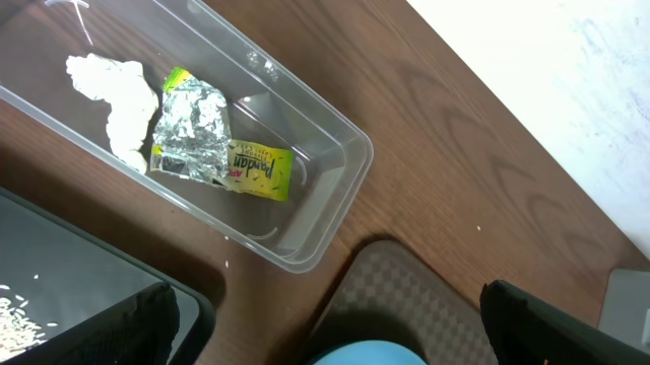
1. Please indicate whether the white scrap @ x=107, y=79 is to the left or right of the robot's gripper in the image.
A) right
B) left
B)
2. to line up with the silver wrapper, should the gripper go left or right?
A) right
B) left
B)
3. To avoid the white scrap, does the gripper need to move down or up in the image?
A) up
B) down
B)
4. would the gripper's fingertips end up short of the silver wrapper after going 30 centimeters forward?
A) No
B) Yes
A)
